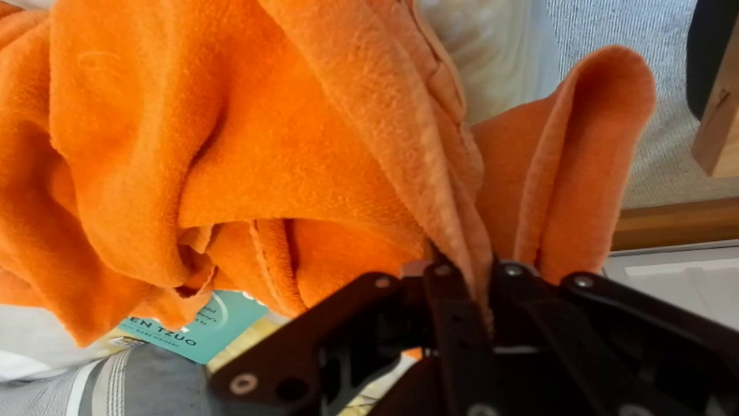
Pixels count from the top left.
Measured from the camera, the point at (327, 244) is 188 mm away.
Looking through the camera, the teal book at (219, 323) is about 499 mm away.
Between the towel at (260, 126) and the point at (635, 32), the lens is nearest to the towel at (260, 126).
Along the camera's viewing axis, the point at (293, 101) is 166 mm out.
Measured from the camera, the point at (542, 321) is 96 mm away.
